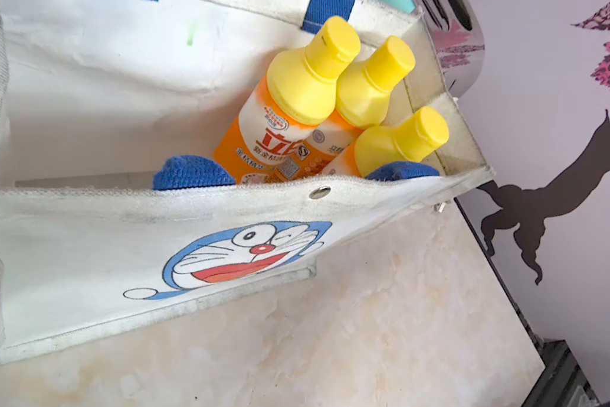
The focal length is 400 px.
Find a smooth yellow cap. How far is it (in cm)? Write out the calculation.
Pixel: (335, 45)
Opposite edges: (316, 34), (348, 63)
Span in pixels = √((348 - 316)² + (63 - 34)²) = 43 px
Actual span ≈ 2.6 cm
Depth = focal length · actual span / span in pixels = 400 · 2.6 / 43 = 24.2 cm
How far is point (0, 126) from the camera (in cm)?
15.0
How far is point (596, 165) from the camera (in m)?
0.61
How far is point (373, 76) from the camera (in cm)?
29.1
